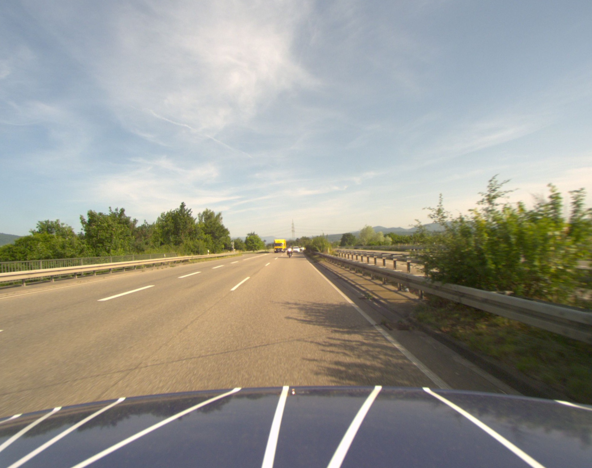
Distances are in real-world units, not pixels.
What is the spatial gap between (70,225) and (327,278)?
55.6 metres

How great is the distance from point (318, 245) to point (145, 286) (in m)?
19.8

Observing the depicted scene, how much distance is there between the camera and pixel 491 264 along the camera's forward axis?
13.3 ft

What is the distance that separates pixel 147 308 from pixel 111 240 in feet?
68.3

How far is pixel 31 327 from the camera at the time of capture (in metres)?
5.71

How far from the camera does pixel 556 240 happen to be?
142 inches

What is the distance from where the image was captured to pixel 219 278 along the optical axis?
46.2ft

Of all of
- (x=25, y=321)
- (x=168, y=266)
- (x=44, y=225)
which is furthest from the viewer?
(x=44, y=225)

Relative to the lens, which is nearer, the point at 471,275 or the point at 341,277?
the point at 471,275

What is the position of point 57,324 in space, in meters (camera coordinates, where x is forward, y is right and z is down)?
(5.96, -5.53, 2.07)

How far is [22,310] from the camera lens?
7452 mm

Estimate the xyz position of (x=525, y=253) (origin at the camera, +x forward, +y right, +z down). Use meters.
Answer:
(3.95, 3.21, 0.28)

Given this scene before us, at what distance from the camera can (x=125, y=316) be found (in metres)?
6.63

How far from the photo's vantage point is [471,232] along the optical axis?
5.11 meters

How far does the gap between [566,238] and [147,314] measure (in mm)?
8132

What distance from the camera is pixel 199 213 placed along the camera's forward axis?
61513 millimetres

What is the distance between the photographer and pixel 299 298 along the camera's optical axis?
27.4 ft

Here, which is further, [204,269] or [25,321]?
[204,269]

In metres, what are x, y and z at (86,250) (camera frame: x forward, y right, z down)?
(22.53, -17.94, 1.39)

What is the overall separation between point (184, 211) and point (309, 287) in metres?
38.6

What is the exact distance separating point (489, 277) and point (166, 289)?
10560 mm

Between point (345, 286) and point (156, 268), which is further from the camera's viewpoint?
point (156, 268)

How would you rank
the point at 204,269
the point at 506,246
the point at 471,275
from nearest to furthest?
the point at 506,246 → the point at 471,275 → the point at 204,269
